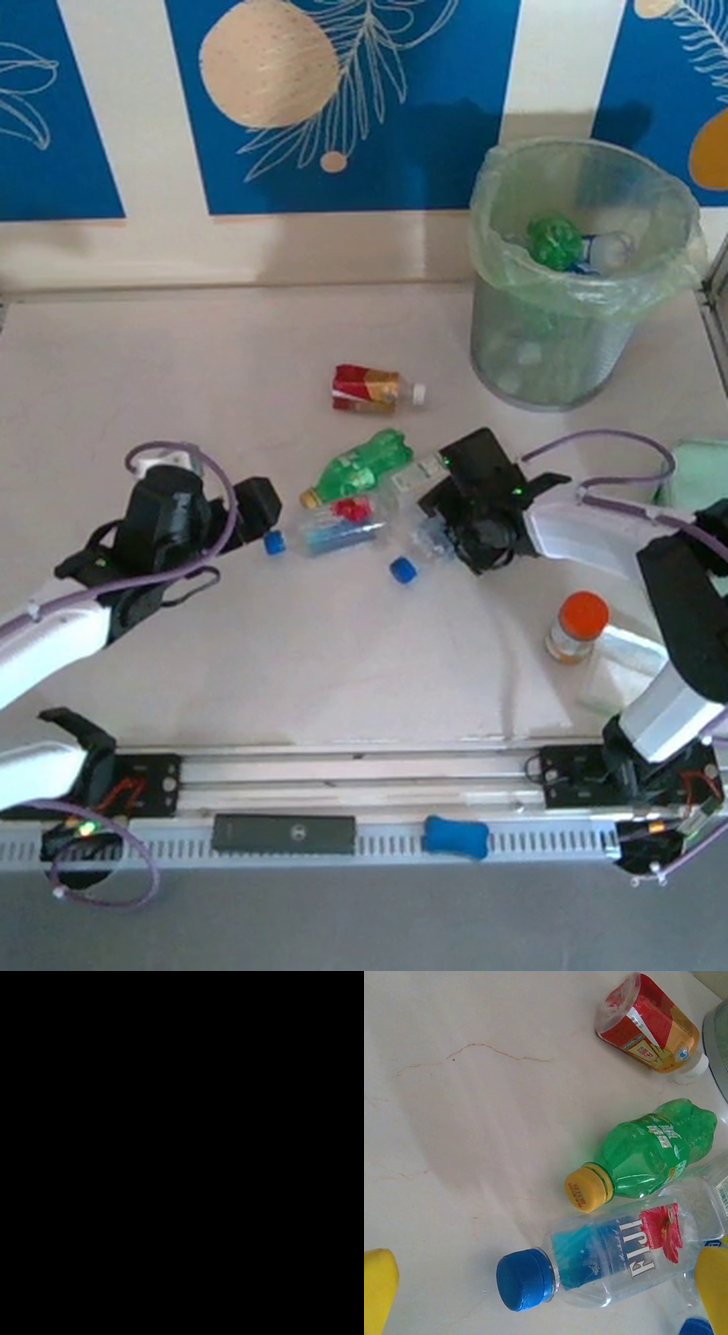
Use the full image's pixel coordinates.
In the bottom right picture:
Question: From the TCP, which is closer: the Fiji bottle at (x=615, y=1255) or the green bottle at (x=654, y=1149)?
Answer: The Fiji bottle.

